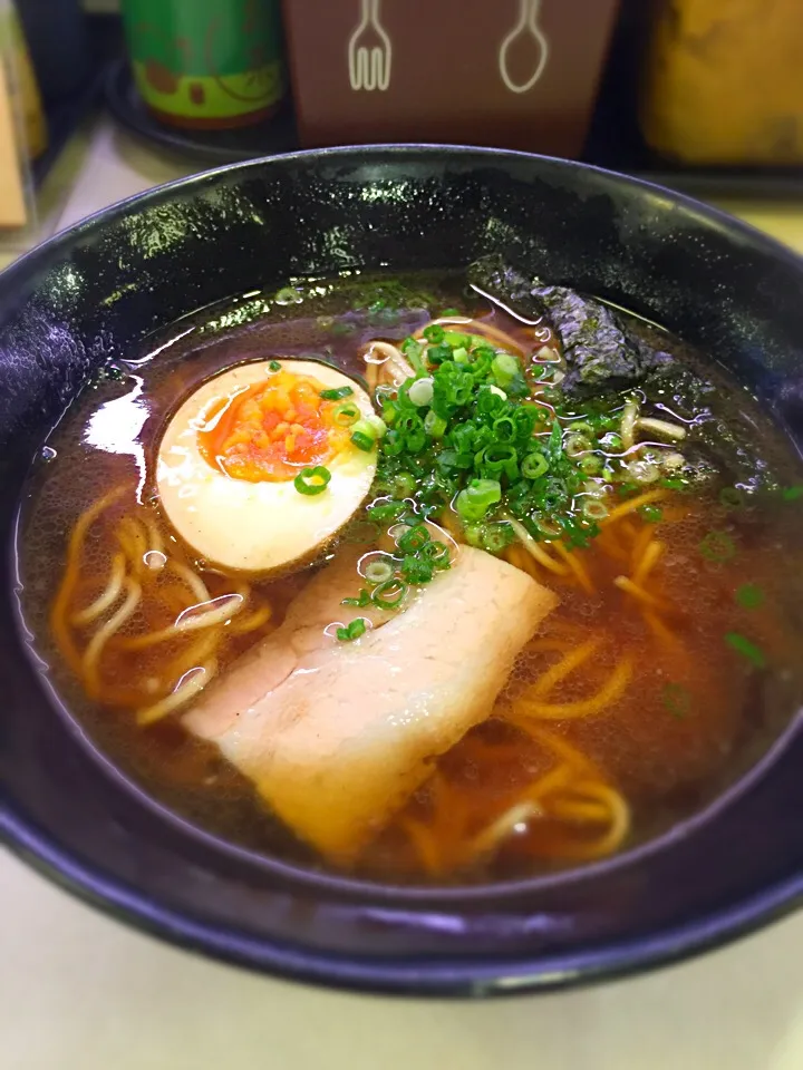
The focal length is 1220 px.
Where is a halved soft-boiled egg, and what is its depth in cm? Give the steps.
Position in the image: (265, 464)
Edge pixels: (183, 537), (357, 383)
Apparent size = sqrt((357 - 183)^2 + (537 - 383)^2) = 232 px
Real size: about 4.7 cm
Distance = focal length * real size / apparent size = 1220 * 4.7 / 232 = 24.7 cm
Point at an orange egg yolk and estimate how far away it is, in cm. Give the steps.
Position in the image: (272, 429)
Edge pixels: (199, 444), (350, 399)
Apparent size = sqrt((350 - 199)^2 + (444 - 399)^2) = 158 px
Real size: about 3.3 cm
Distance = focal length * real size / apparent size = 1220 * 3.3 / 158 = 25.5 cm
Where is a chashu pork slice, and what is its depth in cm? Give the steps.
Position in the image: (367, 694)
Edge pixels: (247, 775), (534, 581)
Apparent size = sqrt((534 - 247)^2 + (775 - 581)^2) = 346 px
Real size: about 6.1 cm
Distance = focal length * real size / apparent size = 1220 * 6.1 / 346 = 21.5 cm
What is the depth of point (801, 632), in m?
0.22
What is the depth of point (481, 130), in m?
0.29
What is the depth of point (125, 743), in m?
0.20
